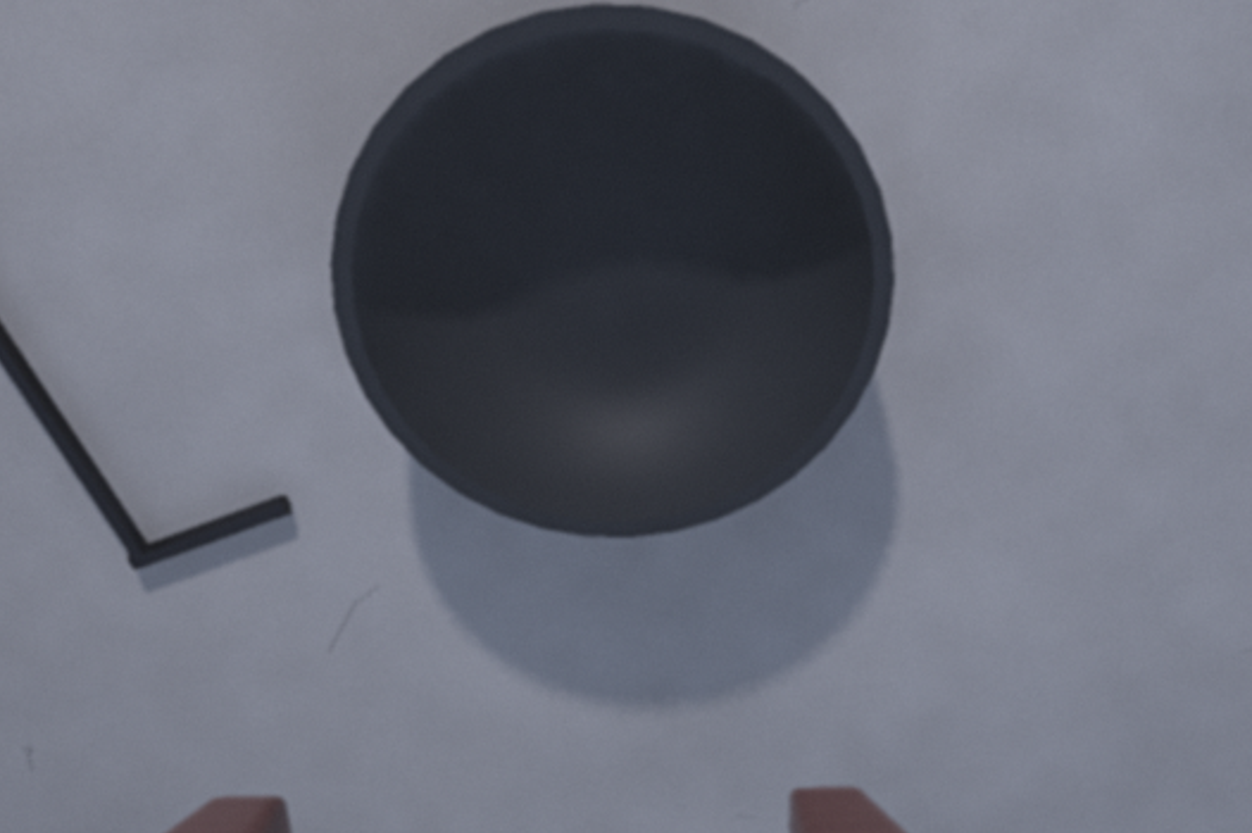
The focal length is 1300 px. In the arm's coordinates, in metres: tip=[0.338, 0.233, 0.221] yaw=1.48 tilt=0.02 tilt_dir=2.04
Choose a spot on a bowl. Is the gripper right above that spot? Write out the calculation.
Bowl: at (612, 270)
Where the gripper would land: (588, 268)
Offset right in the image ≈ 0.003 m
Offset up in the image ≈ 0.000 m
Image right, in the arm's axes = (cos(yaw), sin(yaw)) = (cos(1.48), sin(1.48)) = (0.091, 0.996)
Image up, in the arm's axes = (-sin(yaw), cos(yaw)) = (-0.996, 0.091)
Move = offset right · image right + offset up · image up = 0.003 · (0.091, 0.996) + 0.000 · (-0.996, 0.091) = (0.000, 0.003) m
New position = tip + move = (0.338, 0.233) + (0.000, 0.003) = (0.338, 0.236) m
Distance to move = √(0.000² + 0.003²) = 0.003 m
Lined up (within 0.02 m)? 0.003 < 0.02, so yes
